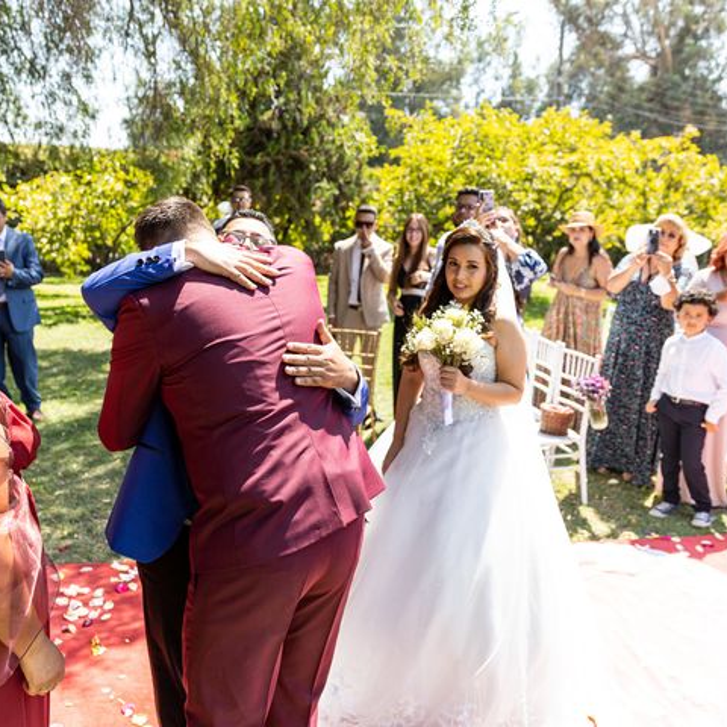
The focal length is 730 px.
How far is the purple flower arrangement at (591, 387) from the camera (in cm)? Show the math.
Endpoints: (577, 387), (610, 387)
Actual size ~ 23.8 cm
Size in pixels = 610 - 577 = 33 px
Distance from the camera = focal length * actual size / size in pixels = 730 * 23.8 / 33 = 526.5 cm
